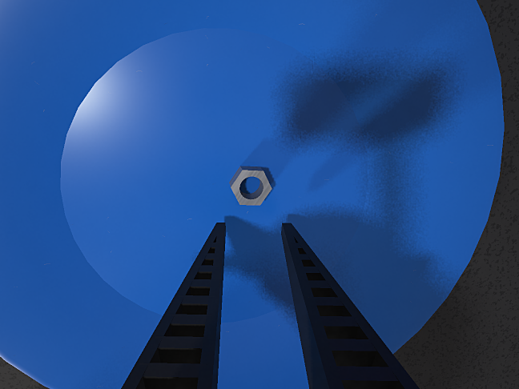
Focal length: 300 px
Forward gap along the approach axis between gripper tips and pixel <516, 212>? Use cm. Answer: 3.1 cm
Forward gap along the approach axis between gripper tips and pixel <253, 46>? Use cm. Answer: 2.4 cm
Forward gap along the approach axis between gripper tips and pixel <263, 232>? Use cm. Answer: 1.0 cm
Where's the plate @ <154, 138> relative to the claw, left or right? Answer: Left
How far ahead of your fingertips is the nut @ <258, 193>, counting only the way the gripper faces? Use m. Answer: 0.009 m
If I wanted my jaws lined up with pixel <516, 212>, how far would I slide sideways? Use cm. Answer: Right 14.5 cm
